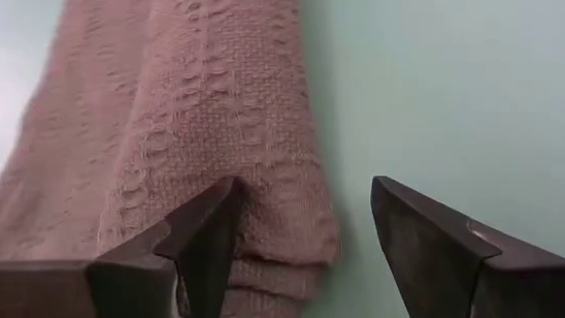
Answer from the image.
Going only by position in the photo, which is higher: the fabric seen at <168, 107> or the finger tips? the fabric seen at <168, 107>
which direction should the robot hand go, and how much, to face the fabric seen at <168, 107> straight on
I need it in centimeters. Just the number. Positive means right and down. -4.7, -2.4
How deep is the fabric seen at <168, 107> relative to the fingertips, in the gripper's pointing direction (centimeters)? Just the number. 1.8
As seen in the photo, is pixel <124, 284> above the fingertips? no
